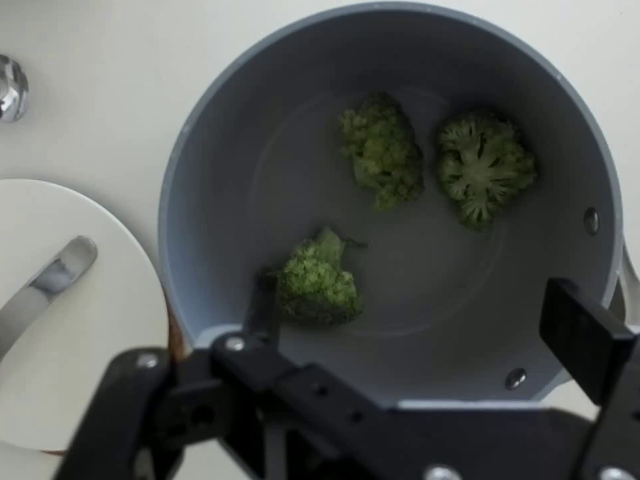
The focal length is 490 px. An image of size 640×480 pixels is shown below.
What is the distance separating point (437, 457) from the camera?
0.240 feet

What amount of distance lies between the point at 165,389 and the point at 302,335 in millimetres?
204

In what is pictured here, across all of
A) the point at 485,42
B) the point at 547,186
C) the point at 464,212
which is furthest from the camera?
the point at 464,212

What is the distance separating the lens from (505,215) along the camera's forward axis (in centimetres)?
30.3

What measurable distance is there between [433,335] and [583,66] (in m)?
0.19

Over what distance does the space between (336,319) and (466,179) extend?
11.3 centimetres

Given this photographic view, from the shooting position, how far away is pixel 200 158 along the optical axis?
8.99 inches

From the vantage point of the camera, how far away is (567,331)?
0.14 meters

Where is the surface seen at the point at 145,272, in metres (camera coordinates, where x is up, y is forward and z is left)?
(-0.022, 0.333, 0.119)

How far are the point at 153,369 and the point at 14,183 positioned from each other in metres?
0.30

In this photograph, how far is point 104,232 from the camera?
1.084 feet

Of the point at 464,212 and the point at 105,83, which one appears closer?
the point at 464,212

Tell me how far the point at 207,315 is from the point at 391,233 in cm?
13.4

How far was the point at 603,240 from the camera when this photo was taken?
0.22 metres

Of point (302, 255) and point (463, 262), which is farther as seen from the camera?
point (463, 262)

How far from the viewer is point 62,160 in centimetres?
33.7

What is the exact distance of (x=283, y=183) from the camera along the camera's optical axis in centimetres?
31.5

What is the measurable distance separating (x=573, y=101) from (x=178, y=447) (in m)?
0.19

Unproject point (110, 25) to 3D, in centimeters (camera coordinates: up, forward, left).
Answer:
(13.9, 31.7, 13.6)

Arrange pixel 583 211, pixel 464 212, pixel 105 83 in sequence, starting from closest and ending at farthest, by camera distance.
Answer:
pixel 583 211 < pixel 464 212 < pixel 105 83

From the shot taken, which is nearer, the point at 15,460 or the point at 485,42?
the point at 485,42

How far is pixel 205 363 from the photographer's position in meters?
0.11

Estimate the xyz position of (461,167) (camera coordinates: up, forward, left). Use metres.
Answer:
(0.043, 0.287, -0.082)
